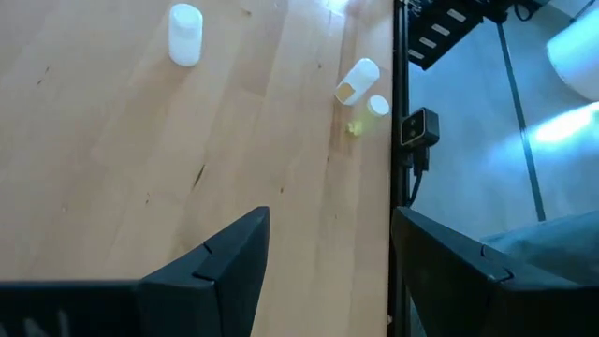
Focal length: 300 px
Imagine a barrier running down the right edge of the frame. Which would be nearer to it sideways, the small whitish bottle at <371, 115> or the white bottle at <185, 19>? the small whitish bottle
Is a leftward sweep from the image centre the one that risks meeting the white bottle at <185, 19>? yes
